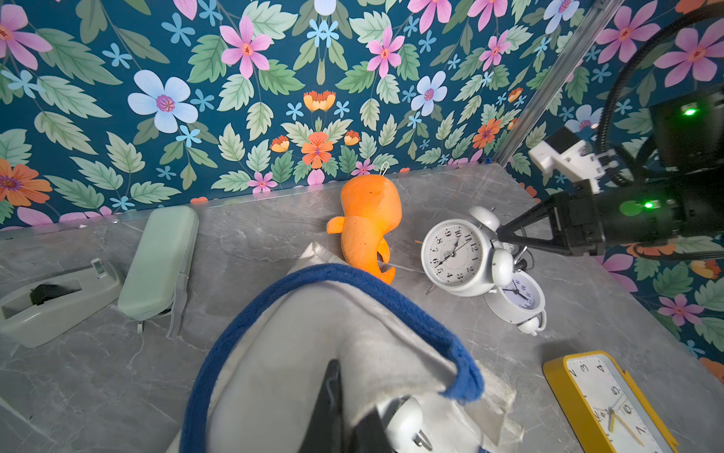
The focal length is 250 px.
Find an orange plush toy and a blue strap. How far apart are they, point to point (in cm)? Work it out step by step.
Orange plush toy: at (370, 197), depth ~ 45.0 cm
Blue strap: at (348, 276), depth ~ 15.4 cm
Difference across the image ~ 8.7 cm
Depth difference = 45.0 - 15.4 = 29.6 cm
Straight-line distance = sqrt(difference across the image**2 + depth difference**2) = sqrt(8.7**2 + 29.6**2) = 30.9 cm
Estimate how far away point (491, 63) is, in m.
0.536
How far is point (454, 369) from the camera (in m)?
0.100
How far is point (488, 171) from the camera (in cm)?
74.0
